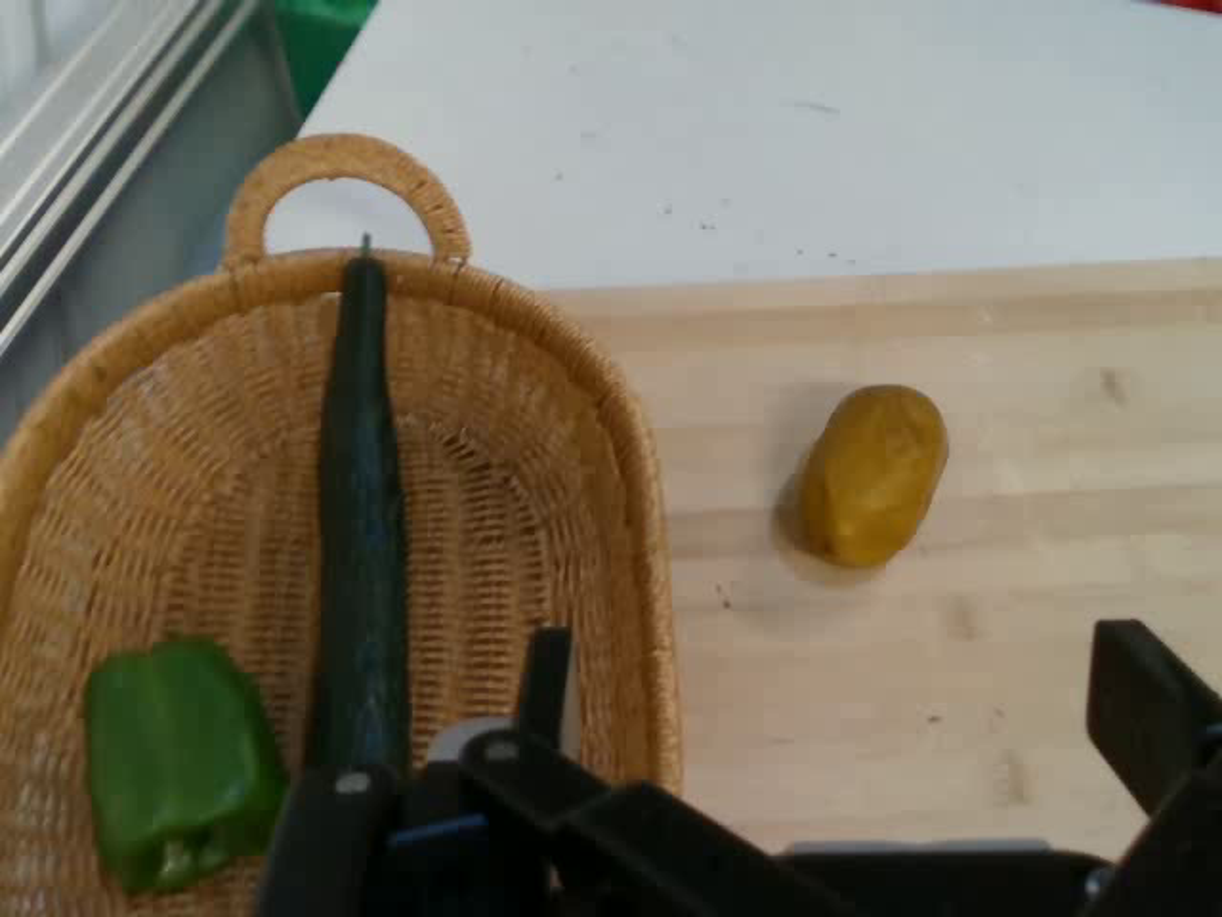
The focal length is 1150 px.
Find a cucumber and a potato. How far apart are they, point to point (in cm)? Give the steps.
Cucumber: at (359, 537), depth ≈ 45.5 cm
Potato: at (873, 476), depth ≈ 49.8 cm
Gap in the image plane ≈ 21.3 cm
Depth gap = 49.8 - 45.5 = 4.3 cm
Distance = √(gap in the image plane² + depth gap²) = √(21.3² + 4.3²) = 21.7 cm
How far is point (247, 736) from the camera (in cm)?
44.4
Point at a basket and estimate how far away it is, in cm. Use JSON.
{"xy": [174, 480], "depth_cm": 52.3}
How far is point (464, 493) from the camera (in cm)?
54.4
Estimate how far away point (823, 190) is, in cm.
68.5
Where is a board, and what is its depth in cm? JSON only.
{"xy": [993, 652], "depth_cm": 51.6}
